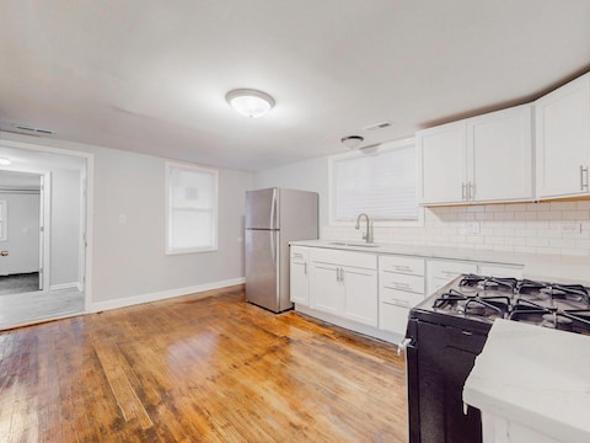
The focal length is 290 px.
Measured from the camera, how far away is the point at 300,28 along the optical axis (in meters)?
1.50

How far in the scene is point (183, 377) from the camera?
7.36ft

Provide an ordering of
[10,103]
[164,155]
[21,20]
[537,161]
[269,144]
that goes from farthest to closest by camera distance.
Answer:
1. [164,155]
2. [269,144]
3. [10,103]
4. [537,161]
5. [21,20]

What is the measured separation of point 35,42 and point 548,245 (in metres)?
3.79

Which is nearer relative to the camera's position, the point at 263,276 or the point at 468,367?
the point at 468,367

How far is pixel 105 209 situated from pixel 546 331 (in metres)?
4.51

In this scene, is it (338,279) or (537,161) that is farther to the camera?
(338,279)

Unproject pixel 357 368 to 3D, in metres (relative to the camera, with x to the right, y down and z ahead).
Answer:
(0.50, 1.16, 2.26)

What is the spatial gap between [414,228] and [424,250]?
60cm

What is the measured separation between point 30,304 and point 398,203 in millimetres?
5199

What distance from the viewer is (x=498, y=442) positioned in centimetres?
44

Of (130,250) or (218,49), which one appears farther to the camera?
(130,250)

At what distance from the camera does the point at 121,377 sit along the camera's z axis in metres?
2.28

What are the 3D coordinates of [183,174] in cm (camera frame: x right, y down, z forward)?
(-174, -75, 474)

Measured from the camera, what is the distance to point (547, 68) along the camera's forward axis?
176cm

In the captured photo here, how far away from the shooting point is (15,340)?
304cm

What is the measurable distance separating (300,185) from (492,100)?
2883 mm

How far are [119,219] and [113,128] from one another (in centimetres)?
140

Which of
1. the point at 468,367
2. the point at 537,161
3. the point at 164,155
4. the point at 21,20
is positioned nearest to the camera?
the point at 468,367

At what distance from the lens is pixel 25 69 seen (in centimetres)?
200

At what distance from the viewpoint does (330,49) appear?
5.49 ft

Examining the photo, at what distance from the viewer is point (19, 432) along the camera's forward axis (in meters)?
1.73

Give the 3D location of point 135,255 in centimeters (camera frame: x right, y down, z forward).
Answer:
(-219, 47, 422)
